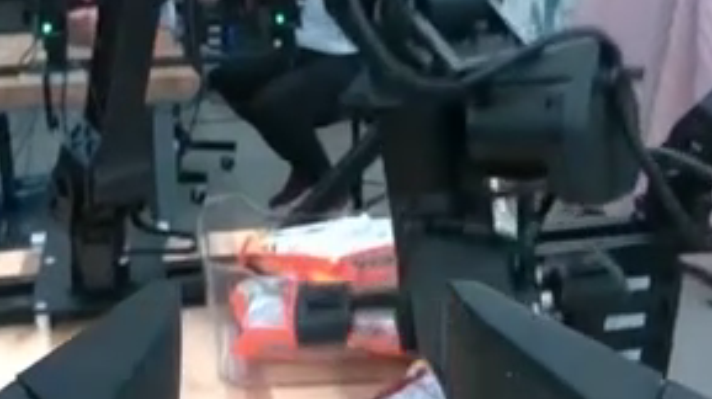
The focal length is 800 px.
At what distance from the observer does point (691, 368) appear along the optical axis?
2779 mm

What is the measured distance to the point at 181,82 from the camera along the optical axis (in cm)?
204.0

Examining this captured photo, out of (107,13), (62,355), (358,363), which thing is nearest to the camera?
(62,355)

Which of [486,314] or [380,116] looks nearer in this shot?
[486,314]

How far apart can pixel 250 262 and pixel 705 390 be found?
2337 millimetres

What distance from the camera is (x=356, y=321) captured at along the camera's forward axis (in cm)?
65.1

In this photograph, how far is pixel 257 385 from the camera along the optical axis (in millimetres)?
653

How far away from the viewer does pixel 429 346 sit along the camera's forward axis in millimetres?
457

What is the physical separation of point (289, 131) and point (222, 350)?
1.703 m

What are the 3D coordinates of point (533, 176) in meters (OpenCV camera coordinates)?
(0.087, -0.012, 0.419)

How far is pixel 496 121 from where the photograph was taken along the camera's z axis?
41.8 centimetres

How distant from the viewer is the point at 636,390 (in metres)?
0.078

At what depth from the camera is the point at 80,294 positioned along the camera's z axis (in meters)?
0.736

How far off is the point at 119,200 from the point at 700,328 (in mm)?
2802

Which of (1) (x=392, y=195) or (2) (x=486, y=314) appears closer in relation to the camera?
(2) (x=486, y=314)

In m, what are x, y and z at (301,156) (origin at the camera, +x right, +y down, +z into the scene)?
(-0.170, -0.129, 2.381)

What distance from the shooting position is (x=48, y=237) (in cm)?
79.0

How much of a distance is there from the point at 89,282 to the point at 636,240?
598 mm

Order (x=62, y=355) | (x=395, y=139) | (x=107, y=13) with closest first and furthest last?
(x=62, y=355)
(x=395, y=139)
(x=107, y=13)

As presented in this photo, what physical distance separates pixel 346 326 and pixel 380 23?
27.5 centimetres

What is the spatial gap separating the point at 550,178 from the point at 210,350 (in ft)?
1.294

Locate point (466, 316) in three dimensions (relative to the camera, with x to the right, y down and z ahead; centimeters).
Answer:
(1.3, 1.4, 10.1)
